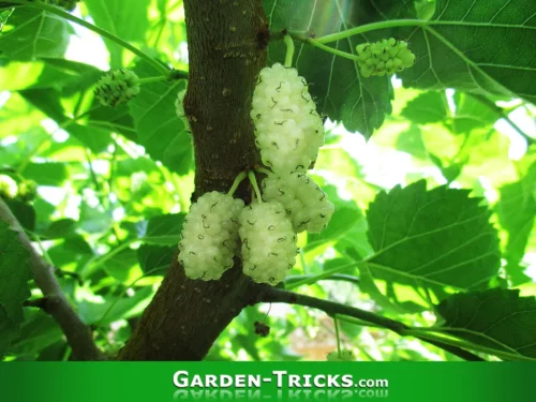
1. How far away from the viewer does the green leaf @ x=432, y=238 sit? A rough figure will do.
12 inches
2. Compare the leaf with pointed tip @ x=161, y=122 with the white mulberry @ x=285, y=120: which one is closer to the camera?
the white mulberry
3. How wide do my fingers need to spread to hold the cluster of pale berries @ x=279, y=191? A rough figure will do.
2 inches
4. Give me the width of the green leaf @ x=432, y=238, please. A rough figure will do.
2 inches
